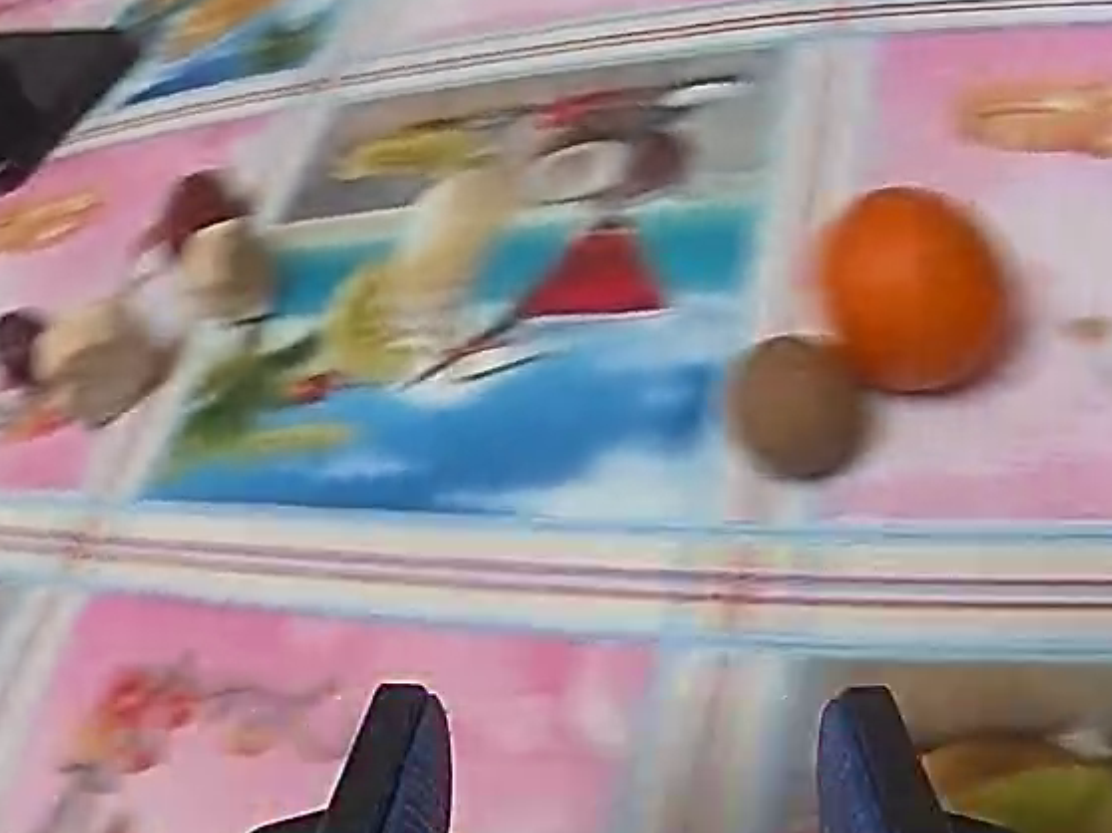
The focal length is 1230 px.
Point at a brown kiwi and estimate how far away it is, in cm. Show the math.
Position in the image: (796, 407)
Edges: (748, 349), (844, 471)
Apparent size = √((844 - 748)² + (471 - 349)²) = 155 px
Real size ≈ 2.5 cm
Distance = focal length × real size / apparent size = 1230 × 2.5 / 155 = 19.8 cm
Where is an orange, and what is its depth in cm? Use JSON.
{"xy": [907, 289], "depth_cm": 18.4}
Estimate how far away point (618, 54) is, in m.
0.293
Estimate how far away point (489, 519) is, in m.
0.215
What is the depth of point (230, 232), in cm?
26.3
